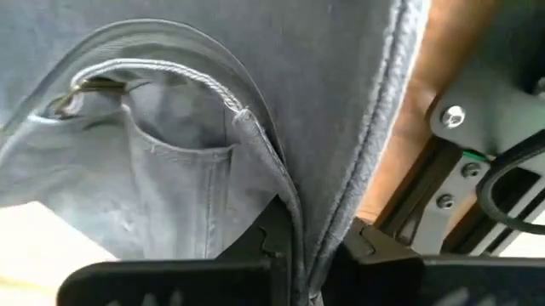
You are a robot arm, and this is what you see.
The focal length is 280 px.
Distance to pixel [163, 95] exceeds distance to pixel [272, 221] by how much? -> 57 mm.
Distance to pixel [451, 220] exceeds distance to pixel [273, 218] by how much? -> 95 mm.
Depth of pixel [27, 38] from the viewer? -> 119 mm.
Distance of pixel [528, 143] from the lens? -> 132 mm.
